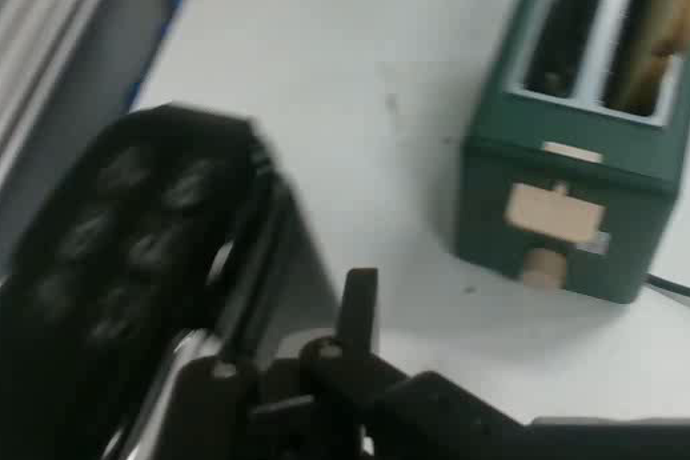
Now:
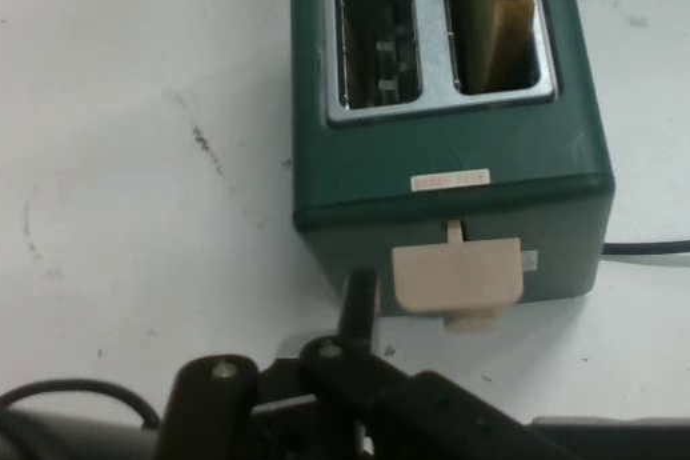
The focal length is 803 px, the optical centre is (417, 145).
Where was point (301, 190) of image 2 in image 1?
[473, 123]
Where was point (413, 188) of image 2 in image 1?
[544, 148]
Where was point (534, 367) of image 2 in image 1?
[572, 342]
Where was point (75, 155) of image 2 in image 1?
[303, 80]
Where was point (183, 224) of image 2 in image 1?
[359, 152]
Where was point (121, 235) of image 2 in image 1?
[315, 143]
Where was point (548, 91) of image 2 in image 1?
[659, 124]
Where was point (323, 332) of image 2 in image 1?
[429, 258]
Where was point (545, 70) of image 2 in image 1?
[663, 112]
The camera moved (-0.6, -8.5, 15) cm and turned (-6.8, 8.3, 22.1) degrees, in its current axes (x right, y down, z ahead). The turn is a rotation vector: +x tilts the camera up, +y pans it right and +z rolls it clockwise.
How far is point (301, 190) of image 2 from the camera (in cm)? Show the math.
In image 1: (473, 123)
Lens distortion: small
Without the rotation = (473, 123) rotated by (6.8, -8.3, -22.1) degrees = (328, 32)
Parallax in y = 32 - 190 = -158 px
Pixels from centre = 32 - 145 = -113 px
Depth = (focal length * move down - pixels from centre * move ahead) / parallax = (803 * (-8.5) - (-113) * 15) / (-158) = (-6825.5 - (-1695)) / (-158) = -5130.5 / (-158) = 32.5 cm
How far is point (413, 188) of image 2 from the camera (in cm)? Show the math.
In image 1: (544, 148)
Lens distortion: small
Without the rotation = (544, 148) rotated by (6.8, -8.3, -22.1) degrees = (404, 29)
Parallax in y = 29 - 188 = -159 px
Pixels from centre = 29 - 145 = -116 px
Depth = (focal length * move down - pixels from centre * move ahead) / parallax = (803 * (-8.5) - (-116) * 15) / (-159) = (-6825.5 - (-1740)) / (-159) = -5085.5 / (-159) = 32.0 cm
